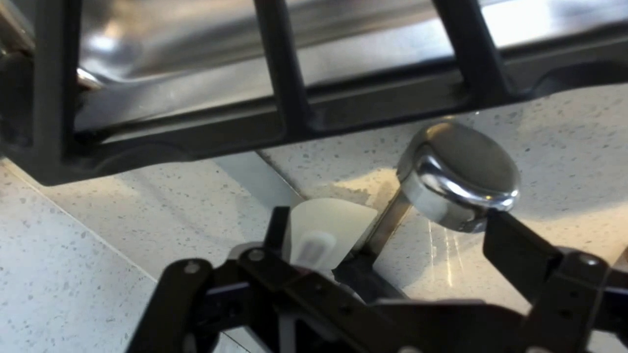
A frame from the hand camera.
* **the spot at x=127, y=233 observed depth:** 27.2 cm
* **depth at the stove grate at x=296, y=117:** 13.0 cm
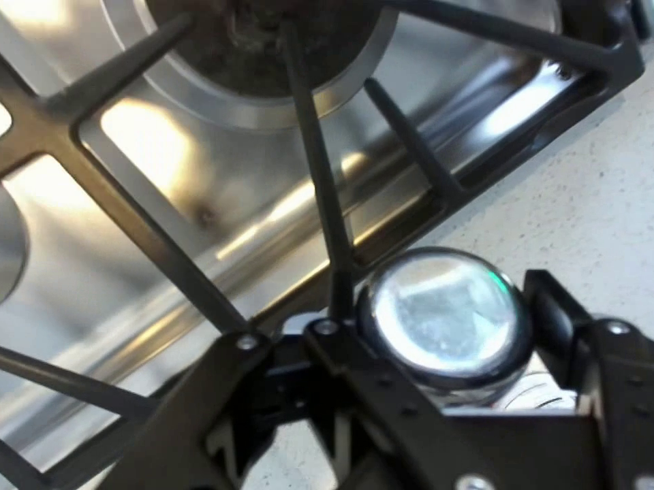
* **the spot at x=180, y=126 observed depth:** 26.8 cm
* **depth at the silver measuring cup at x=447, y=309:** 14.6 cm
